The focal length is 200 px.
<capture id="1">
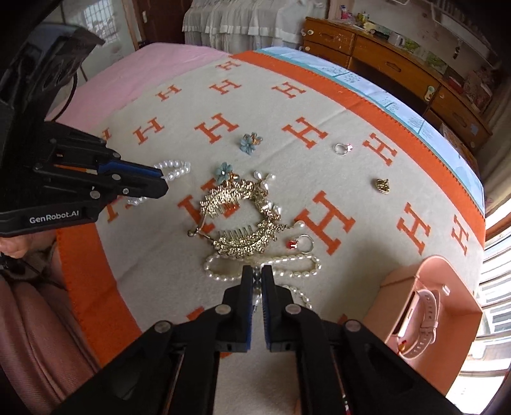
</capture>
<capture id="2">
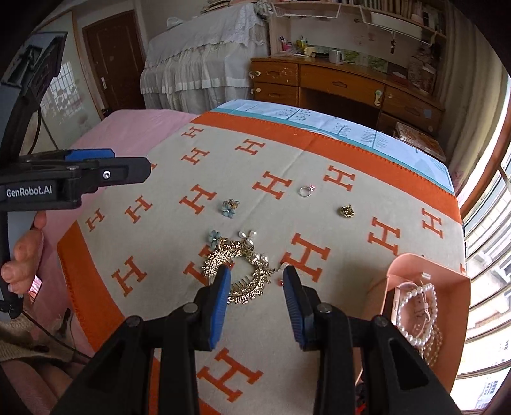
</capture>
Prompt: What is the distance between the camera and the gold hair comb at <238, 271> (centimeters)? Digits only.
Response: 20.6

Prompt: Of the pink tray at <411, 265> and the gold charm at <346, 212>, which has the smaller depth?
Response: pink tray

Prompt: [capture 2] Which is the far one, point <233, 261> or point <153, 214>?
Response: point <153, 214>

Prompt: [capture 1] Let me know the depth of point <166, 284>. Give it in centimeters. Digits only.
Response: 14.7

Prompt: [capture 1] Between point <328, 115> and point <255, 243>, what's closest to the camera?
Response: point <255, 243>

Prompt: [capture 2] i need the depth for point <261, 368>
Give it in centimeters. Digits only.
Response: 14.2

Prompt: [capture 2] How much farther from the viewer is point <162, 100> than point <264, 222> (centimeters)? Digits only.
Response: 131.2

